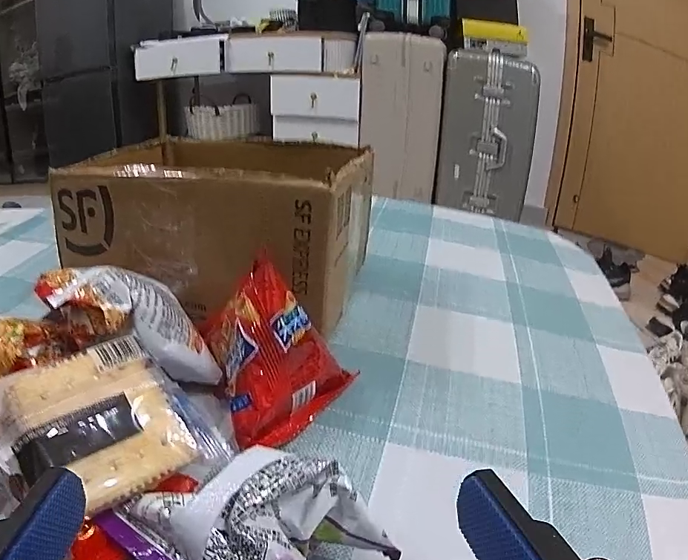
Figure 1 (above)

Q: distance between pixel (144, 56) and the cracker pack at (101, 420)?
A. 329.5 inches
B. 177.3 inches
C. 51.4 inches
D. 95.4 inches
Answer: D.
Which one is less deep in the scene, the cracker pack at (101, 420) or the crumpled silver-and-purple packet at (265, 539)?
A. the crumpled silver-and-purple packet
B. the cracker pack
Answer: A.
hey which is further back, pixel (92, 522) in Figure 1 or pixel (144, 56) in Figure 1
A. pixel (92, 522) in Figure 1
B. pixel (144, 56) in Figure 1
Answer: B.
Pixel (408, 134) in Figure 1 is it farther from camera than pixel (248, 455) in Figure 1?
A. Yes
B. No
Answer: A.
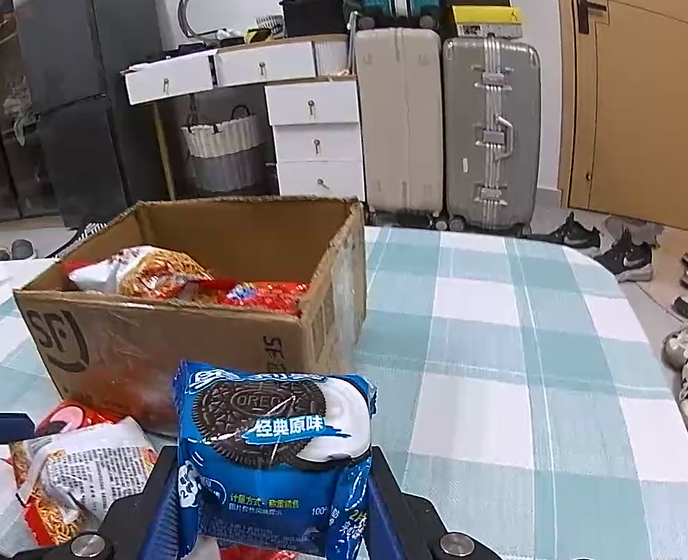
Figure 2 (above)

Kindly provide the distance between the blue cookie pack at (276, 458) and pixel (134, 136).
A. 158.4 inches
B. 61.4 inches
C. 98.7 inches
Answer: C.
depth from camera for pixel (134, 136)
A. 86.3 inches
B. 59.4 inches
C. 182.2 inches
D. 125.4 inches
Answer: A.
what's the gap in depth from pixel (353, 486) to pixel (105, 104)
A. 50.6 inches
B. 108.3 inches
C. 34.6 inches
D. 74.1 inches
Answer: D.
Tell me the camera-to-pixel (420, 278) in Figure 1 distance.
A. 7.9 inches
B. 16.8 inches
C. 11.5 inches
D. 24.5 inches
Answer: B.
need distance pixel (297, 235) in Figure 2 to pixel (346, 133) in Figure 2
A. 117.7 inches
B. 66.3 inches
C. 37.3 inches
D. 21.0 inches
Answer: B.
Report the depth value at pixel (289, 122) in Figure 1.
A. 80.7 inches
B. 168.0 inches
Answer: A.
